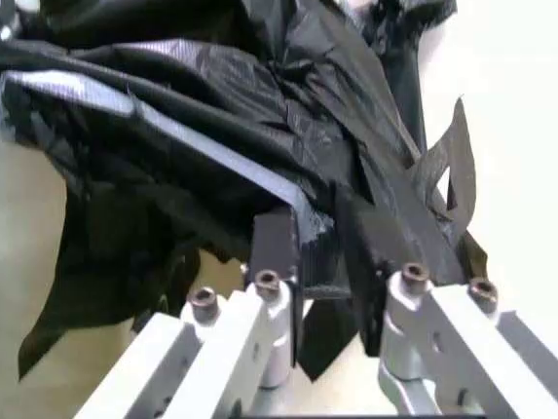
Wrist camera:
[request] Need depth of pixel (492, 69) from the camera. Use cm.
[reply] Roughly 31.3 centimeters.
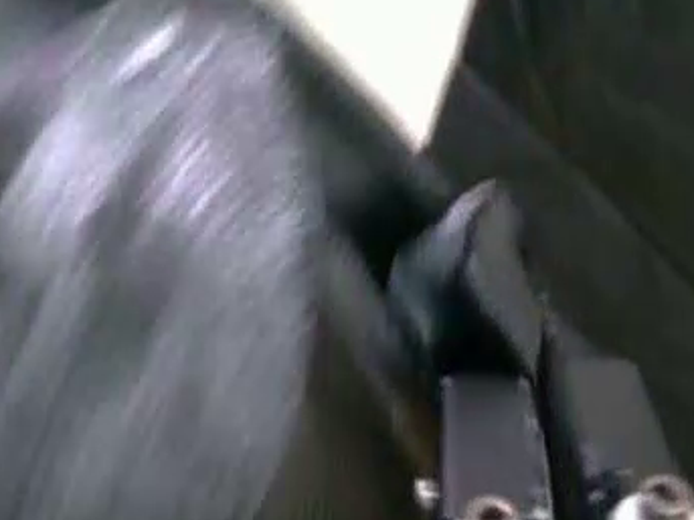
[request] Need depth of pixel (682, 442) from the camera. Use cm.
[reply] Roughly 31.5 centimeters.
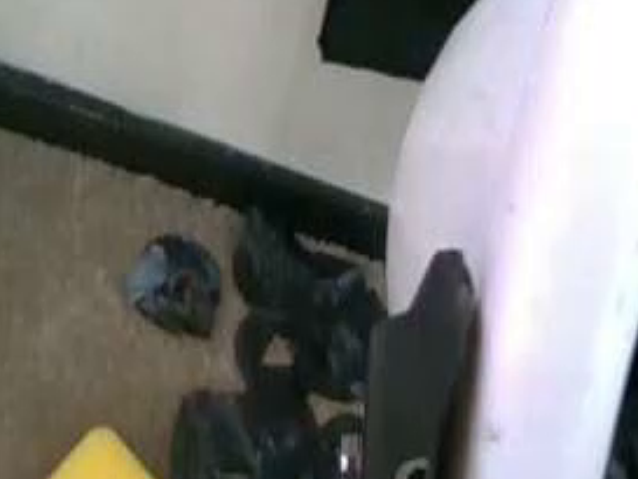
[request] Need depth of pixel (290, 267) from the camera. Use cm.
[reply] Roughly 57.8 centimeters.
